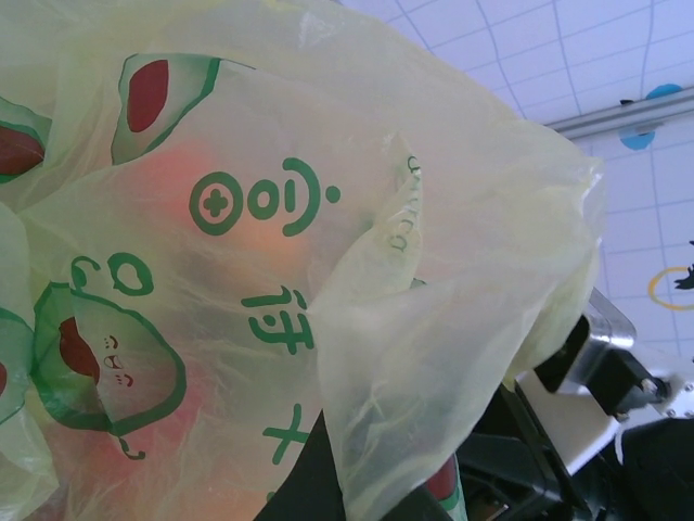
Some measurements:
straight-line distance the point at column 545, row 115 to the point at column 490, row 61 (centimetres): 20.1
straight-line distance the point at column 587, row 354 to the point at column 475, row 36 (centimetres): 50.1
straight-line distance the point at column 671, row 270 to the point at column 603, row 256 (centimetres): 9.3
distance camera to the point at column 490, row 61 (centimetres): 58.8
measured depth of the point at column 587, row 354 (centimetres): 16.6
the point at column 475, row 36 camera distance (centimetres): 54.0
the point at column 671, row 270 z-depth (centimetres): 64.2
